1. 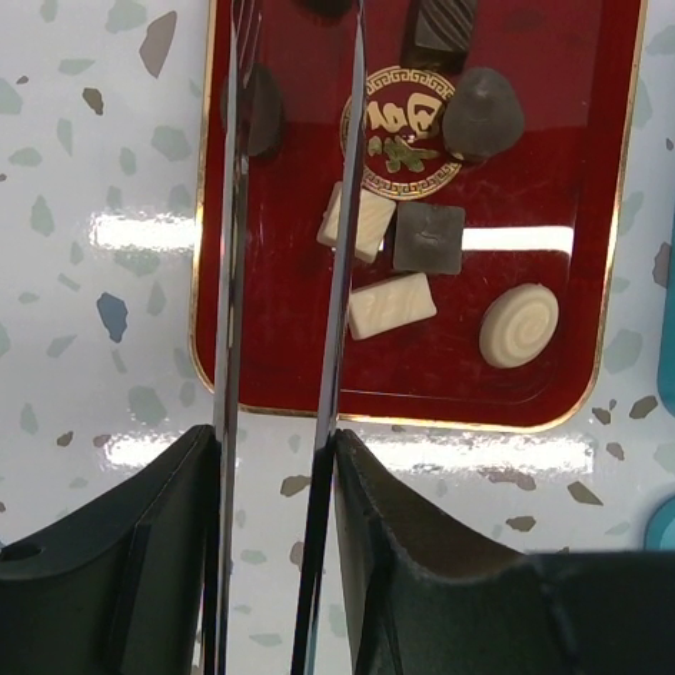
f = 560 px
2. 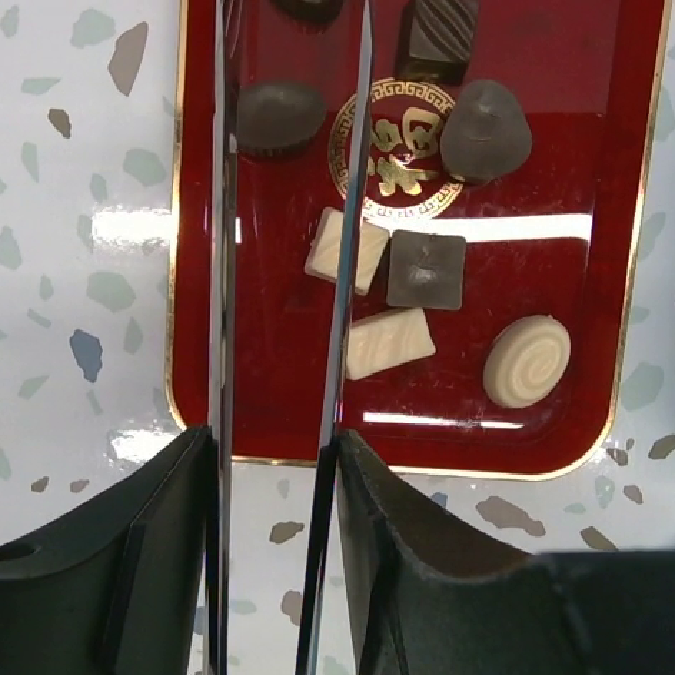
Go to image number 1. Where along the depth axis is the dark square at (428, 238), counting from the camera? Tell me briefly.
It's about 8.7 inches away.
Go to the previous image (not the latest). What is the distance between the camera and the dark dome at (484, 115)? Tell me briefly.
The dark dome at (484, 115) sits about 8.5 inches away.
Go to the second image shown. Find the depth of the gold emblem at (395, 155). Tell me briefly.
Roughly 8.4 inches.
